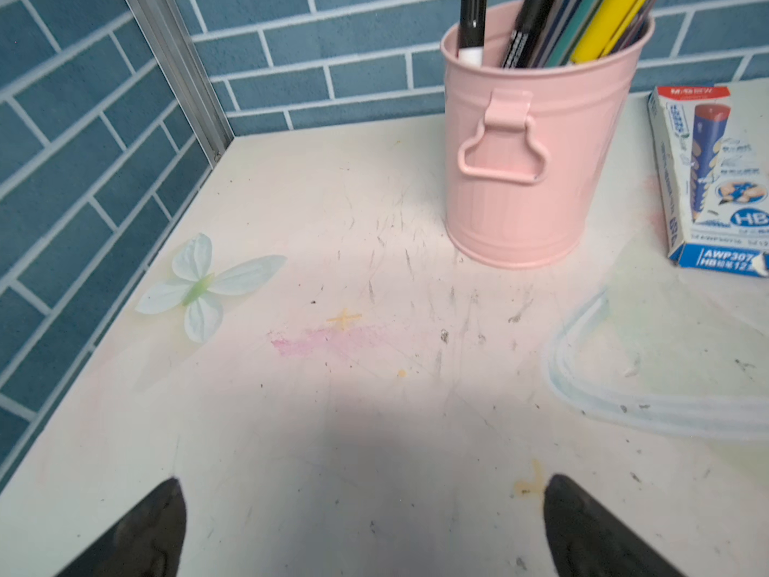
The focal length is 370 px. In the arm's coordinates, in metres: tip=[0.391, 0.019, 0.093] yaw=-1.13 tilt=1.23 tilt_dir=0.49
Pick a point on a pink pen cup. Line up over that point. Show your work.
Pink pen cup: pixel (529, 121)
Spot straight below the gripper: (395, 547)
Error right in the picture ≈ 0.081 m
Error up in the picture ≈ 0.136 m
Picture right, in the arm's axes = (cos(yaw), sin(yaw)) = (cos(-1.13), sin(-1.13)) = (0.427, -0.904)
Picture up, in the arm's axes = (-sin(yaw), cos(yaw)) = (0.904, 0.427)
Move = error right · picture right + error up · picture up = 0.081 · (0.427, -0.904) + 0.136 · (0.904, 0.427) = (0.158, -0.015) m
New position = tip + move = (0.391, 0.019) + (0.158, -0.015) = (0.549, 0.004) m
Length of the move = √(0.158² + (-0.015)²) = 0.159 m
Lined up before moving (within 0.02 m)? 0.159 ≥ 0.02, so no
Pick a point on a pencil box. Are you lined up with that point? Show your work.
Pencil box: pixel (728, 232)
Spot straight below the gripper: (395, 547)
Error right in the picture ≈ 0.204 m
Error up in the picture ≈ 0.132 m
Picture right, in the arm's axes = (cos(yaw), sin(yaw)) = (cos(-1.13), sin(-1.13)) = (0.427, -0.904)
Picture up, in the arm's axes = (-sin(yaw), cos(yaw)) = (0.904, 0.427)
Move = error right · picture right + error up · picture up = 0.204 · (0.427, -0.904) + 0.132 · (0.904, 0.427) = (0.206, -0.128) m
New position = tip + move = (0.391, 0.019) + (0.206, -0.128) = (0.597, -0.109) m
Length of the move = √(0.206² + (-0.128)²) = 0.243 m
Lined up (within 0.02 m)? 0.243 ≥ 0.02, so no
